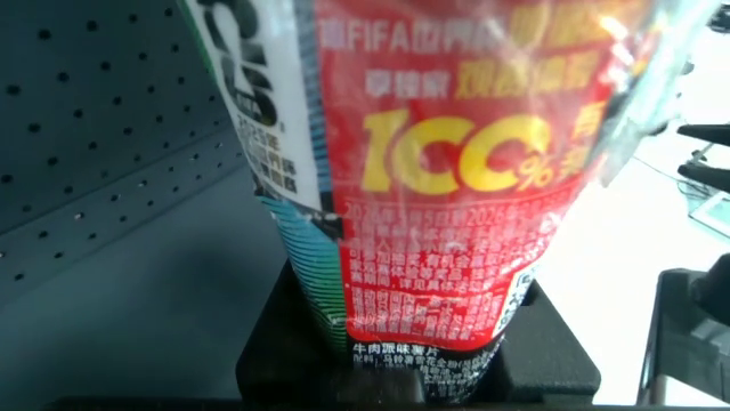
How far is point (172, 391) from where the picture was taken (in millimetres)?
238

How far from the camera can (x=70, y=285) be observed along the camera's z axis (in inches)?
10.63

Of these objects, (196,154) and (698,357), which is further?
(698,357)

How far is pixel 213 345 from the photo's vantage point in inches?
10.37

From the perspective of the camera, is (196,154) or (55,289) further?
(196,154)

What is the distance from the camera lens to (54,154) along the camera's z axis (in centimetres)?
23.2

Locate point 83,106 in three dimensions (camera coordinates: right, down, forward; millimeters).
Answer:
(-178, -66, 232)

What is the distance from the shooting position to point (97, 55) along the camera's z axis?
0.736 feet

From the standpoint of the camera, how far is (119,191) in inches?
11.12

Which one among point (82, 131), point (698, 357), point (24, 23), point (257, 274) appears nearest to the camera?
point (24, 23)

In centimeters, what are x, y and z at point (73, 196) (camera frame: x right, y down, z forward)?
(-20.2, -1.0, 25.5)

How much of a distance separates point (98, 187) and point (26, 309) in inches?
3.72

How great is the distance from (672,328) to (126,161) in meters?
0.62

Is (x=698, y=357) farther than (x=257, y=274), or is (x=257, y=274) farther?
(x=698, y=357)

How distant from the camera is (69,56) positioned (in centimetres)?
21.3

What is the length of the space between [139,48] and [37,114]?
0.07 metres

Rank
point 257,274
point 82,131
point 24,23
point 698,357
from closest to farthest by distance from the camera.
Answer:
point 24,23 < point 82,131 < point 257,274 < point 698,357

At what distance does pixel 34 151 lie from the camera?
0.22 meters

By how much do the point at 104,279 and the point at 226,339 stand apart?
0.11m

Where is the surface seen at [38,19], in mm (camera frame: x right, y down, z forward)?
(-172, -101, 193)

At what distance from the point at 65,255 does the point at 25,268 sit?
2.4cm

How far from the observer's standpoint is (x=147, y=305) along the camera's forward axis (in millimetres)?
273

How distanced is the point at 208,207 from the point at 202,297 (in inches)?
3.82
